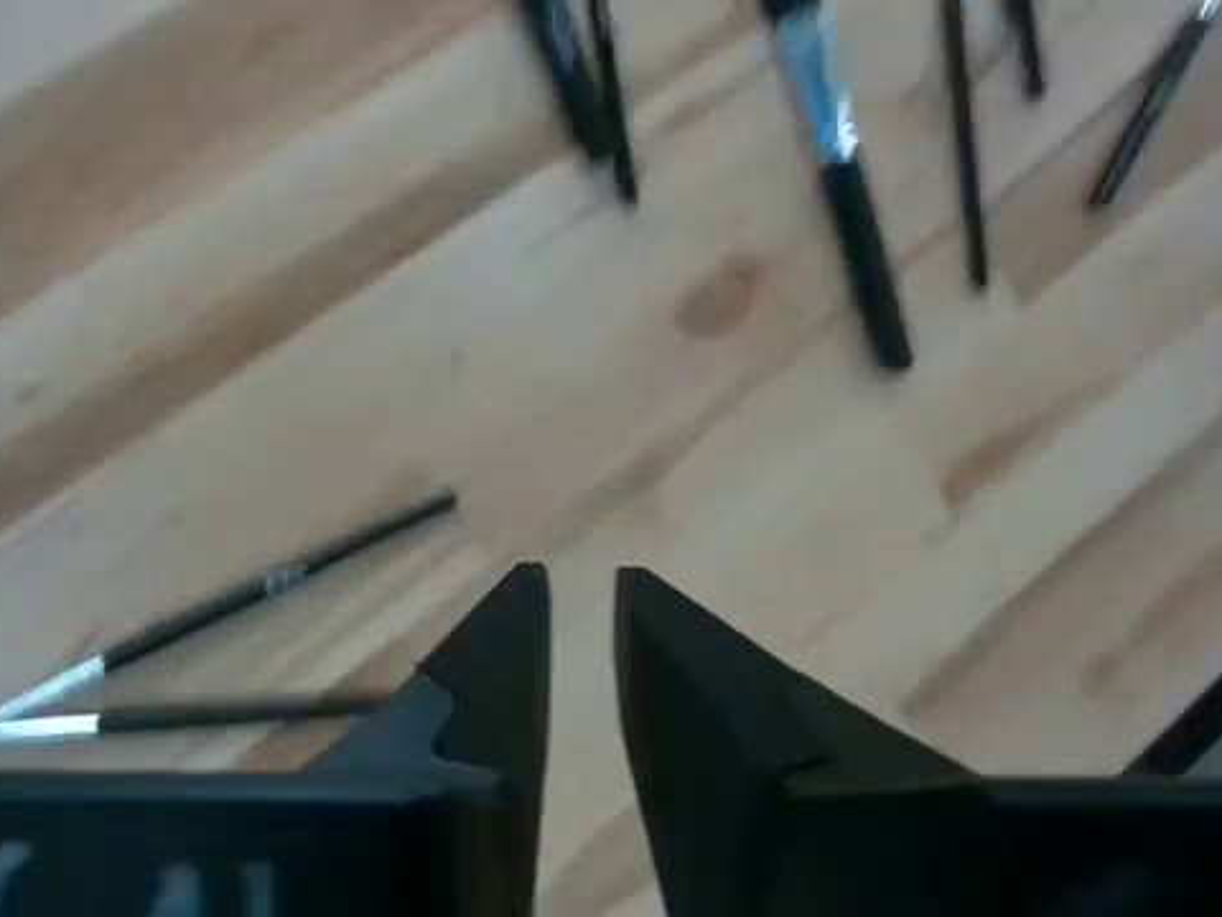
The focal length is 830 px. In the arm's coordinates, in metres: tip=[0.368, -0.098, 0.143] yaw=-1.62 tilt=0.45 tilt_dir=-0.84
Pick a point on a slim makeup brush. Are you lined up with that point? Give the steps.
Slim makeup brush: pixel (276, 582)
Where the gripper would land: (398, 513)
Gap right in the image ≈ -0.035 m
Gap up in the image ≈ -0.019 m
Image right, in the arm's axes = (cos(yaw), sin(yaw)) = (cos(-1.62), sin(-1.62)) = (-0.049, -0.999)
Image up, in the arm's axes = (-sin(yaw), cos(yaw)) = (0.999, -0.049)
Move = gap right * image right + gap up * image up = -0.035 * (-0.049, -0.999) + (-0.019) * (0.999, -0.049) = (-0.017, 0.036) m
New position = tip + move = (0.368, -0.098) + (-0.017, 0.036) = (0.351, -0.062) m
Length of the move = sqrt((-0.017)^2 + 0.036^2) = 0.040 m
Lined up (within 0.02 m)? 0.040 >= 0.02, so no
